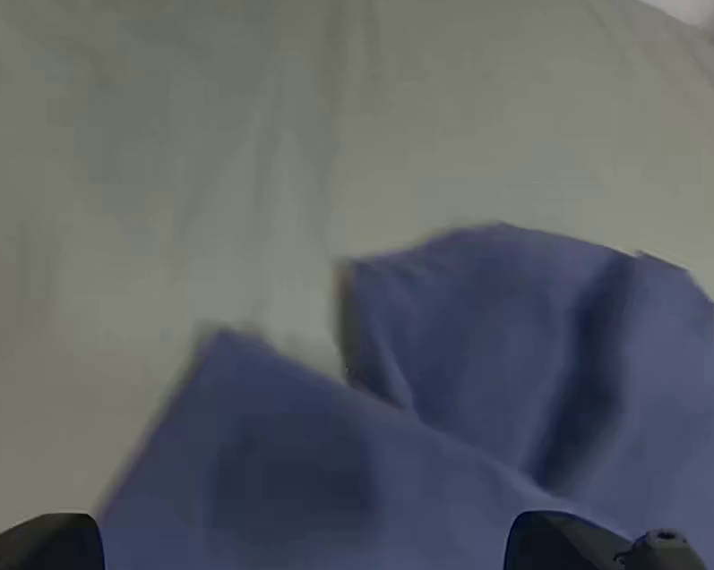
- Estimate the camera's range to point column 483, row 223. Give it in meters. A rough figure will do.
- 0.25 meters
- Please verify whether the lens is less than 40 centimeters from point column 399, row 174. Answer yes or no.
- yes
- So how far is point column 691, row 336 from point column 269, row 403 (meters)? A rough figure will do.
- 0.22 meters
